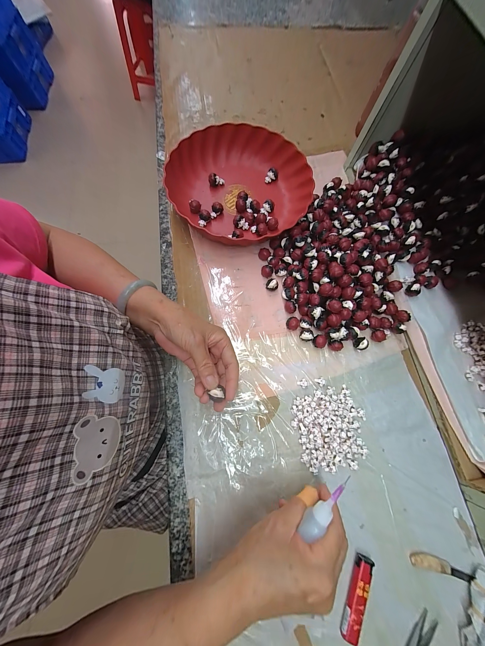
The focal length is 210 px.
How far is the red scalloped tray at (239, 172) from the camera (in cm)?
37.2
